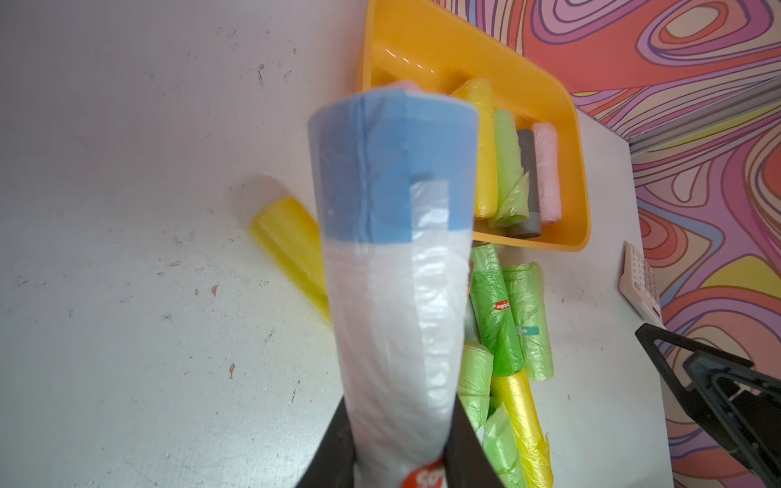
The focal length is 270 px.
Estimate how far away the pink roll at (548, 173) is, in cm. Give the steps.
Physical size ~ 14.3 cm
Edge pixels: (544, 123), (552, 223)
Size in the image = sqrt((552 - 544)**2 + (223 - 123)**2) = 100 px
Depth = focal length * physical size / size in the image = 270 * 14.3 / 100 = 38.6 cm
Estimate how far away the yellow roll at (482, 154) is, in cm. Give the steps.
Physical size ~ 16.0 cm
Edge pixels: (469, 80), (494, 213)
Size in the image = sqrt((494 - 469)**2 + (213 - 80)**2) = 135 px
Depth = focal length * physical size / size in the image = 270 * 16.0 / 135 = 32.0 cm
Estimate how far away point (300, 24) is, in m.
0.304
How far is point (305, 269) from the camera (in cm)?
22.3
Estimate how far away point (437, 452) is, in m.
0.061
